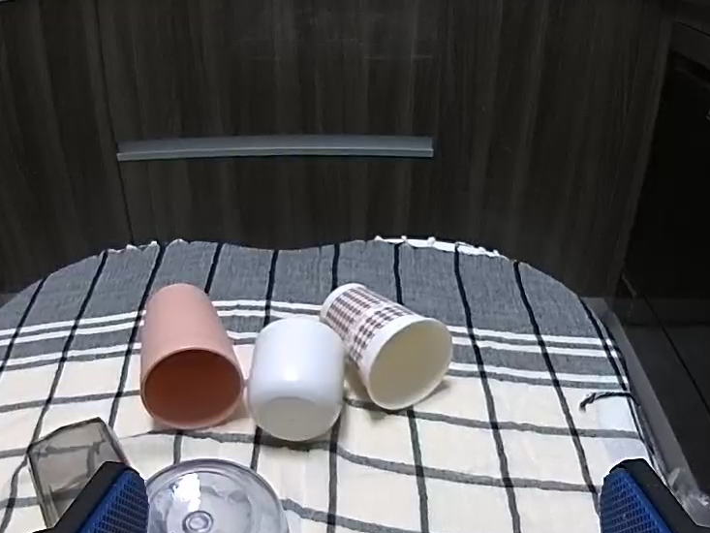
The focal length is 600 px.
What is the position of the white cup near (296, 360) in cm, measured from the camera along the axes x right, y down, z forward?
Answer: -5.0, 3.9, 39.3
